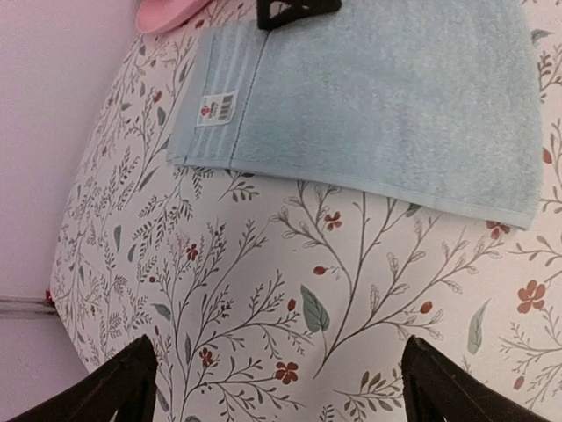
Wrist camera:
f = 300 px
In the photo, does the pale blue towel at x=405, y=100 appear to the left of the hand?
no
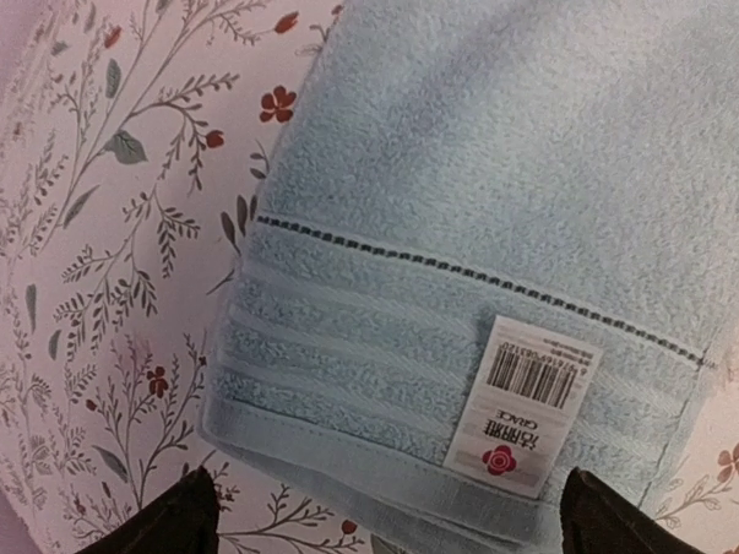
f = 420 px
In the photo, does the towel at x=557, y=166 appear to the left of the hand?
no
